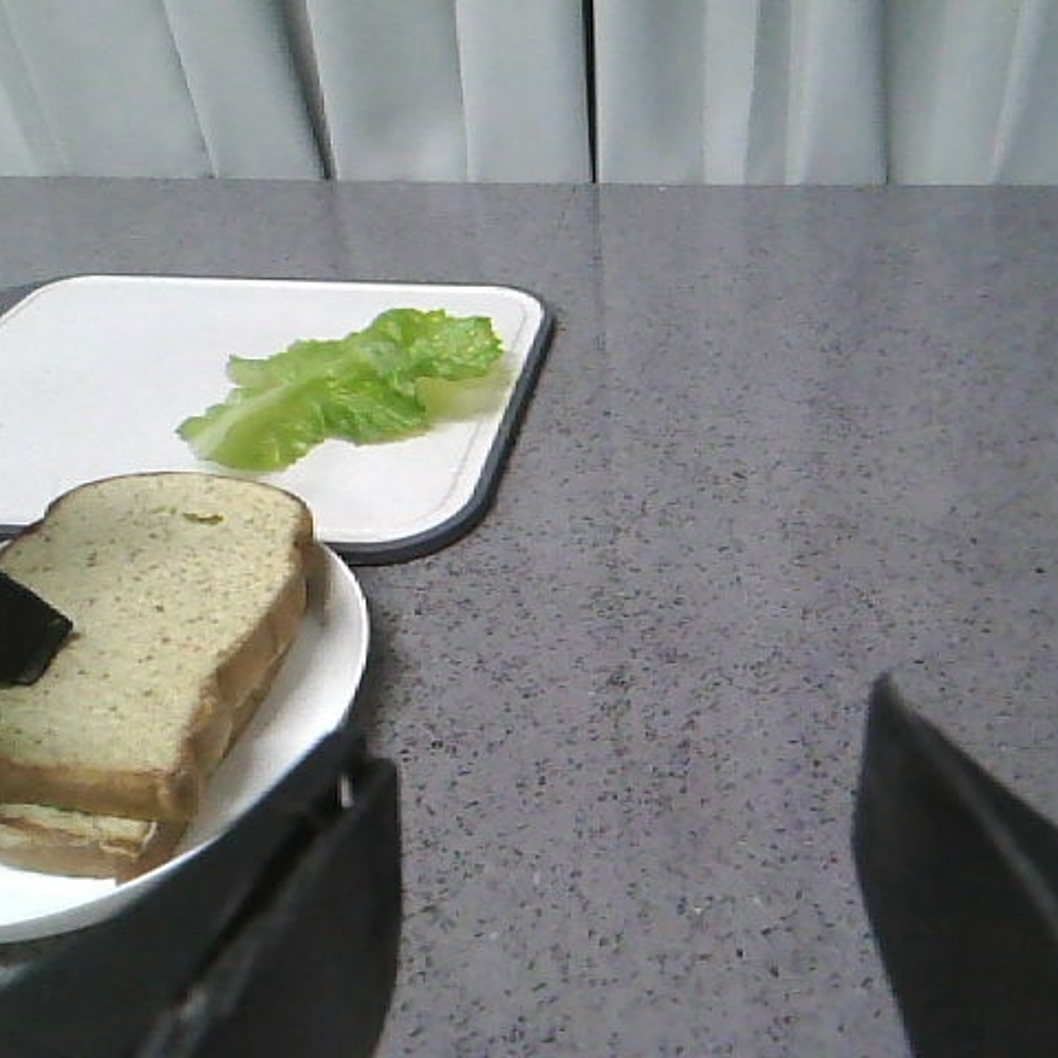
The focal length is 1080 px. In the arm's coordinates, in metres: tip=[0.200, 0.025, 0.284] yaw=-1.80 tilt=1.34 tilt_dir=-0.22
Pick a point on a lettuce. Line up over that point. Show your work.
Lettuce: pixel (349, 386)
Where the gripper would land: below the picture
Gap right in the picture ≈ -0.130 m
Gap up in the picture ≈ 0.370 m
Picture right, in the arm's axes = (cos(yaw), sin(yaw)) = (cos(-1.80), sin(-1.80)) = (-0.227, -0.974)
Picture up, in the arm's axes = (-sin(yaw), cos(yaw)) = (0.974, -0.227)
Move = gap right * picture right + gap up * picture up = -0.130 * (-0.227, -0.974) + 0.370 * (0.974, -0.227) = (0.390, 0.043) m
New position = tip + move = (0.200, 0.025) + (0.390, 0.043) = (0.590, 0.068) m
Distance to move = sqrt(0.390^2 + 0.043^2) = 0.392 m
Lined up before the move (within 0.02 m)? 0.392 >= 0.02, so no
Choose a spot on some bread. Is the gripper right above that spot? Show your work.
Bread: pixel (177, 574)
Where the gripper would land: below the picture
Gap right in the picture ≈ -0.155 m
Gap up in the picture ≈ 0.213 m
Picture right, in the arm's axes = (cos(yaw), sin(yaw)) = (cos(-1.80), sin(-1.80)) = (-0.227, -0.974)
Picture up, in the arm's axes = (-sin(yaw), cos(yaw)) = (0.974, -0.227)
Move = gap right * picture right + gap up * picture up = -0.155 * (-0.227, -0.974) + 0.213 * (0.974, -0.227) = (0.243, 0.103) m
New position = tip + move = (0.200, 0.025) + (0.243, 0.103) = (0.443, 0.128) m
Distance to move = sqrt(0.243^2 + 0.103^2) = 0.264 m
Lined up (within 0.02 m)? 0.264 >= 0.02, so no
